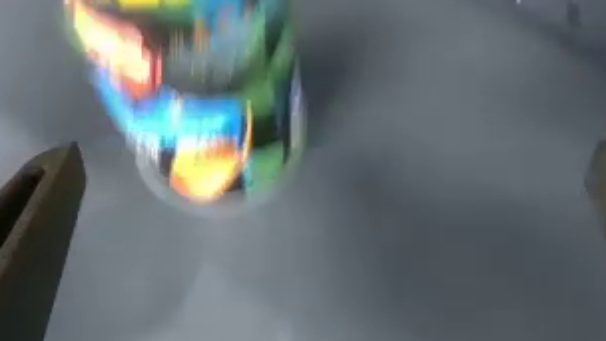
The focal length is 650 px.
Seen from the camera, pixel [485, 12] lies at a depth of 27.6 cm.
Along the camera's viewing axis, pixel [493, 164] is 24.5 cm out.
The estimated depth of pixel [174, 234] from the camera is 23.6 cm.
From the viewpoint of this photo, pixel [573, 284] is 22.3 cm away.
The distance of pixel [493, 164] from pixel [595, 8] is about 7.3 cm.
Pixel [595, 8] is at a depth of 25.5 cm.
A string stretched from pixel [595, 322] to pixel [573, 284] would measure 1.4 cm.
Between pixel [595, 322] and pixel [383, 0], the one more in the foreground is pixel [595, 322].
